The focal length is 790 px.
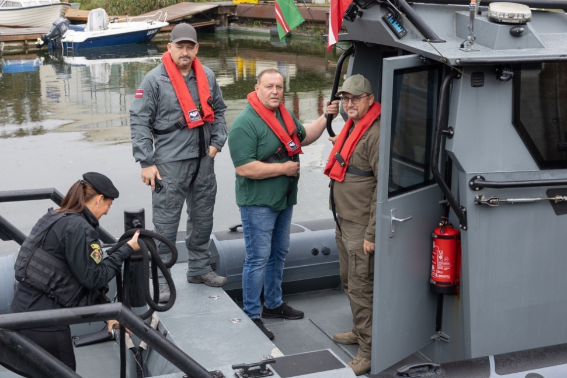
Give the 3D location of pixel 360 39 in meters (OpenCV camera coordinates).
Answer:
(0.42, -0.82, 4.42)

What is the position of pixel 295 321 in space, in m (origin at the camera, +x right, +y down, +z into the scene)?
(0.08, 0.88, 5.25)

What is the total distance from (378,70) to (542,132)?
1271 millimetres

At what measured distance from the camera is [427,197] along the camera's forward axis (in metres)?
3.99

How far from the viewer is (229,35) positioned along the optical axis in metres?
27.6

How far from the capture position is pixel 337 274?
5.77 meters

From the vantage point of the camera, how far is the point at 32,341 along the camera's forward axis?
347cm

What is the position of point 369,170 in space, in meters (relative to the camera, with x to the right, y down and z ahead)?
(0.45, -0.10, 4.23)

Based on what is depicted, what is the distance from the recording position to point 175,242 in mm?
5148

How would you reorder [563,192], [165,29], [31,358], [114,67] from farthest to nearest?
[165,29] > [114,67] > [563,192] > [31,358]

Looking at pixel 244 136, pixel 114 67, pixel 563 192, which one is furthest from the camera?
pixel 114 67

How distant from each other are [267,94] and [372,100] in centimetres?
69

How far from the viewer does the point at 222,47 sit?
976 inches

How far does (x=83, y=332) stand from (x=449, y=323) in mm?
2360

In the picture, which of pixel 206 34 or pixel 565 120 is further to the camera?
pixel 206 34

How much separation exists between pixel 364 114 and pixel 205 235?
1.41 metres

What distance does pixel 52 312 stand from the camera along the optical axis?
3.35 metres

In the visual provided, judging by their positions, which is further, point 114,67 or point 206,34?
point 206,34

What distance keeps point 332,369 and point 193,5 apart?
88.8 feet

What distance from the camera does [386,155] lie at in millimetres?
3672

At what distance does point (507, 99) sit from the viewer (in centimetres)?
383

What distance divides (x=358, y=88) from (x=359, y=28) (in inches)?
15.1

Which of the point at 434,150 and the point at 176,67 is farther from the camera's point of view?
the point at 176,67
